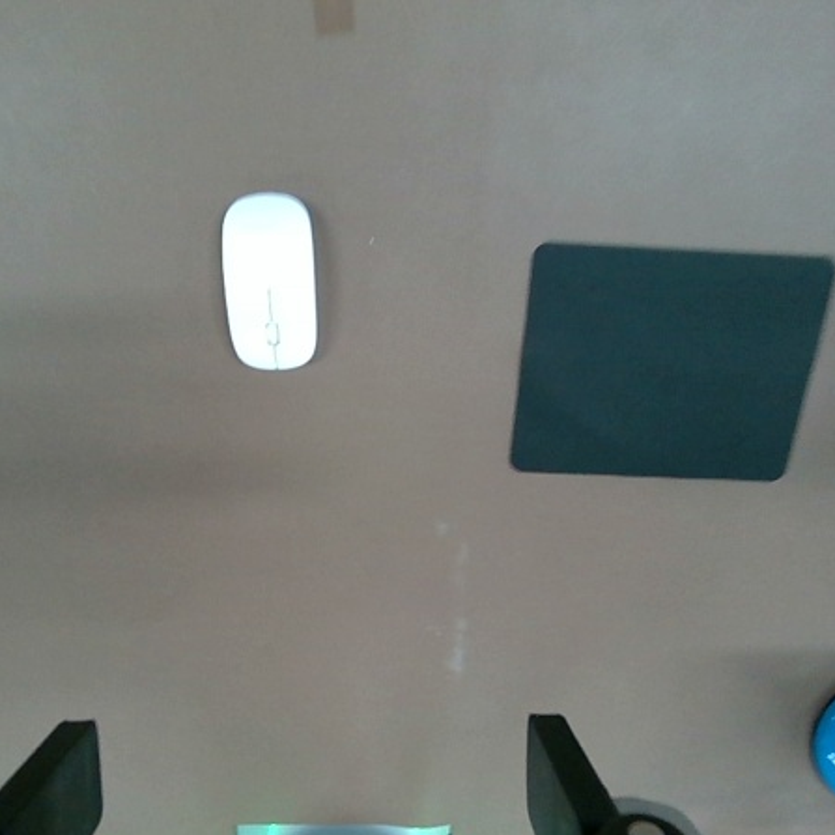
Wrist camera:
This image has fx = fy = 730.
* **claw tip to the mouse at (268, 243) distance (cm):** 36.2
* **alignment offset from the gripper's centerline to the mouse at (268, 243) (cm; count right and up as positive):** -5.1, 17.1
